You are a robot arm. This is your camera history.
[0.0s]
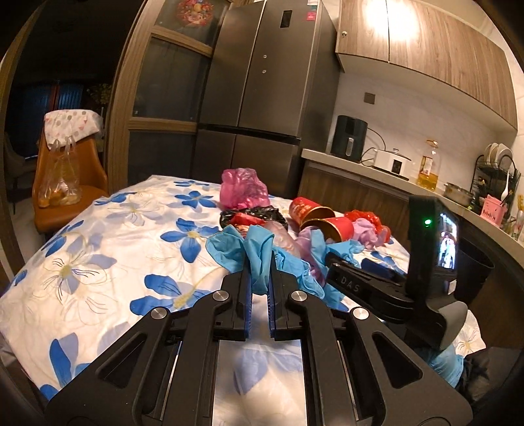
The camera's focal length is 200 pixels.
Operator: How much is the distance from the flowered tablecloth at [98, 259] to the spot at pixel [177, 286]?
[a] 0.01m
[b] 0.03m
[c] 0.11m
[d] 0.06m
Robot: [c]
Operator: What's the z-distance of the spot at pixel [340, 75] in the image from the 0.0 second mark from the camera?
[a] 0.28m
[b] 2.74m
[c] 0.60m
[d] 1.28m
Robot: [d]
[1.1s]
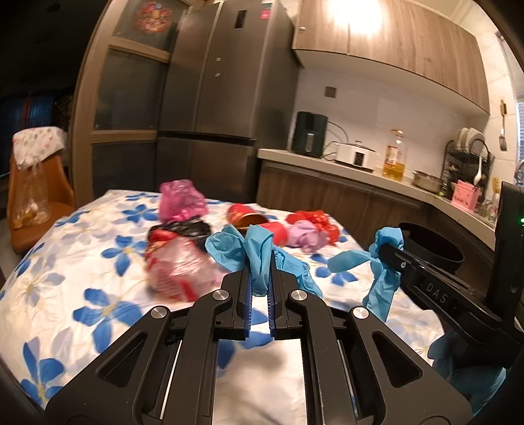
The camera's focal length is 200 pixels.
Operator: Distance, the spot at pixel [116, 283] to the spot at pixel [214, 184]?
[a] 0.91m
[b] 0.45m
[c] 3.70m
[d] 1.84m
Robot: [a]
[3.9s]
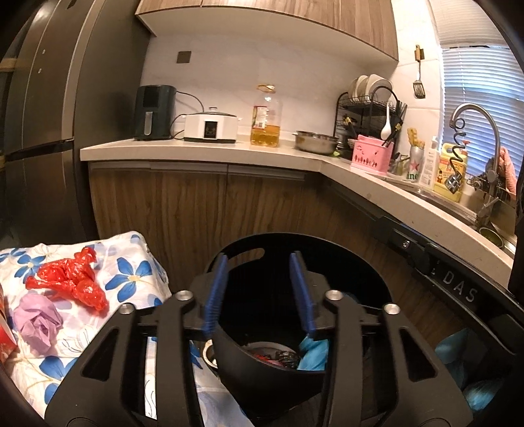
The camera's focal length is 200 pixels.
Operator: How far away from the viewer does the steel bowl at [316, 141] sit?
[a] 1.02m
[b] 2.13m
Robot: [a]
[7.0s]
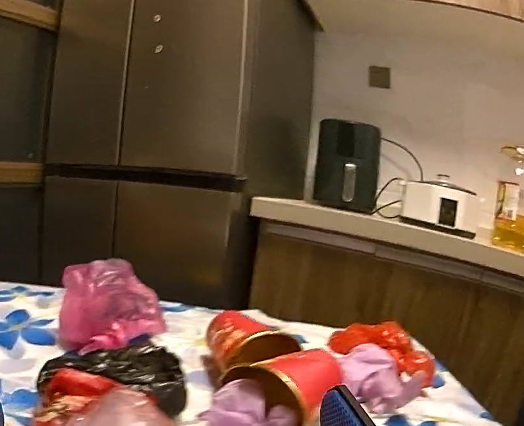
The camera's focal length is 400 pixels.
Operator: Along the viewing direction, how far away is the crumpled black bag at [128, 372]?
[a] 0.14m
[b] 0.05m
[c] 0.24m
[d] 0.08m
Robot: [c]
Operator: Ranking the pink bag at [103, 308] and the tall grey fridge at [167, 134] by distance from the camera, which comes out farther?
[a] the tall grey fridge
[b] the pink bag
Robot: [a]
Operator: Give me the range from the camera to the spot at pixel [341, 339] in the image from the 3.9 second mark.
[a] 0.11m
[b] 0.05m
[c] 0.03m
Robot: [b]
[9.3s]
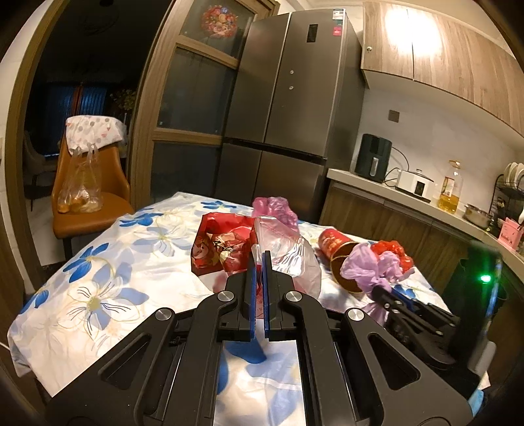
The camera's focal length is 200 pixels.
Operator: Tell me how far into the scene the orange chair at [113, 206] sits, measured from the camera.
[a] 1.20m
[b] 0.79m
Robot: [b]
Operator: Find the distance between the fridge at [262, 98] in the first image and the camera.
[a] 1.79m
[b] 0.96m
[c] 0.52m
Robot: [b]
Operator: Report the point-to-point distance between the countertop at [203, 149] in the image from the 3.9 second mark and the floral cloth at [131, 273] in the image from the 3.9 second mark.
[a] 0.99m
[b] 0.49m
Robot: [b]
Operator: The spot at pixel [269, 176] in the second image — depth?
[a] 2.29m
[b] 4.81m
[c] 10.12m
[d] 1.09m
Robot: [d]
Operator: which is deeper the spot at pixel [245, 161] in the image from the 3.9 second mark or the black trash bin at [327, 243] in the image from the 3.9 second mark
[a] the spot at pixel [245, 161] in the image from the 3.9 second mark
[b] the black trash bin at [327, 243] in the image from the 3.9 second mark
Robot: [a]
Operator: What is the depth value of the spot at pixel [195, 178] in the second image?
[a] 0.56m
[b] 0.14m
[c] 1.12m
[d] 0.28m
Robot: [c]
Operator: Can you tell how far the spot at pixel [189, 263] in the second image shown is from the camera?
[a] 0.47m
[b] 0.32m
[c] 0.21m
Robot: [c]
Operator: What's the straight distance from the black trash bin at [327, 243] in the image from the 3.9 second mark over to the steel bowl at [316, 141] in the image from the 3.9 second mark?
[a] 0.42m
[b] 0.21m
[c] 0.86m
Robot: [c]
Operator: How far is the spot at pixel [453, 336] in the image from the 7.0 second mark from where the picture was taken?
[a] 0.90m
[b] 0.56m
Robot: [a]
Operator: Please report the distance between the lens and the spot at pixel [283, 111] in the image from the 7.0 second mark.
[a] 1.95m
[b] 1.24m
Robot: [b]
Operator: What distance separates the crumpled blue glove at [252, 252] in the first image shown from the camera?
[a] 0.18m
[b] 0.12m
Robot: [b]
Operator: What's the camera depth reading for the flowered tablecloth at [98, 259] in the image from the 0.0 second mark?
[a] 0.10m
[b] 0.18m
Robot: [b]
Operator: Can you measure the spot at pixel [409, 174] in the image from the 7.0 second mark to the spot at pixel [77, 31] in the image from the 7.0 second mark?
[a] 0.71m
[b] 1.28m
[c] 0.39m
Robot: [b]
